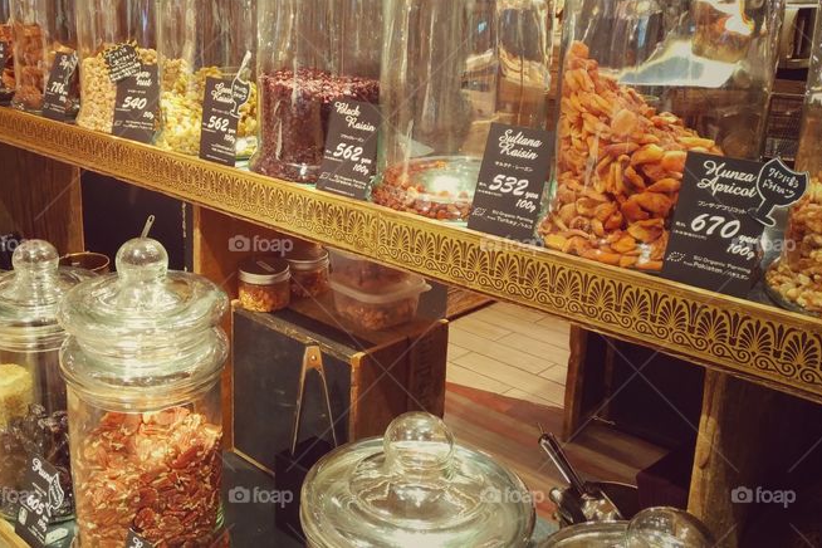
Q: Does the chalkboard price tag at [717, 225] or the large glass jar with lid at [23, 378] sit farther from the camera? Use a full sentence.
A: Of the chalkboard price tag at [717, 225] and the large glass jar with lid at [23, 378], the more distant from the viewpoint is the large glass jar with lid.
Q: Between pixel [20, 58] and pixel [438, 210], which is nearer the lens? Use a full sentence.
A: Depth-wise, of pixel [438, 210] and pixel [20, 58], the nearer is pixel [438, 210].
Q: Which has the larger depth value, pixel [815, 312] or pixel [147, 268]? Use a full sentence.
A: Between pixel [815, 312] and pixel [147, 268], the more distant from the lens is pixel [147, 268].
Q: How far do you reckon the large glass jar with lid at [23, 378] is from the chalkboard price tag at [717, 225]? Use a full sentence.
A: Measured point to point, the large glass jar with lid at [23, 378] and the chalkboard price tag at [717, 225] are 0.94 metres apart.
